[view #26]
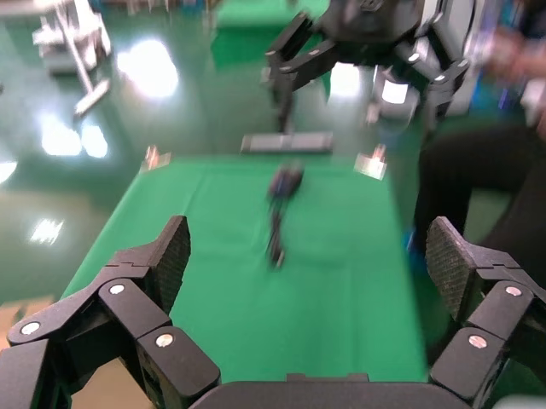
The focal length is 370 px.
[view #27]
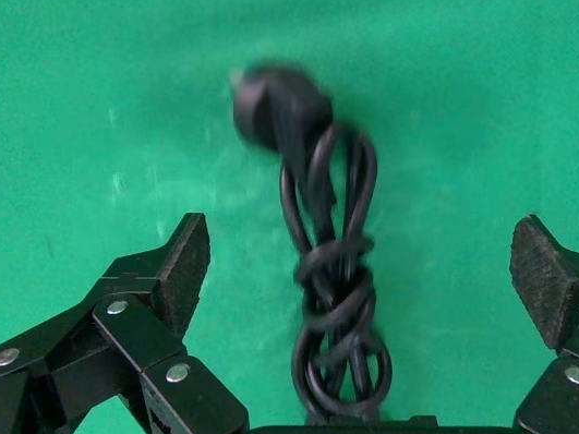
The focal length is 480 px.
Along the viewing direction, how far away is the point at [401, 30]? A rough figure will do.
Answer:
20 centimetres.
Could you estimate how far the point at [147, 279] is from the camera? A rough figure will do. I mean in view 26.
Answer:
12 centimetres.
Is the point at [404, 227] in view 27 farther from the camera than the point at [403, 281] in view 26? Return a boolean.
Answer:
False
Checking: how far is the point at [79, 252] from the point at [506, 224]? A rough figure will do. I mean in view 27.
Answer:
21 centimetres.
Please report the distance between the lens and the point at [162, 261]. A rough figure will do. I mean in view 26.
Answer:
13 centimetres.
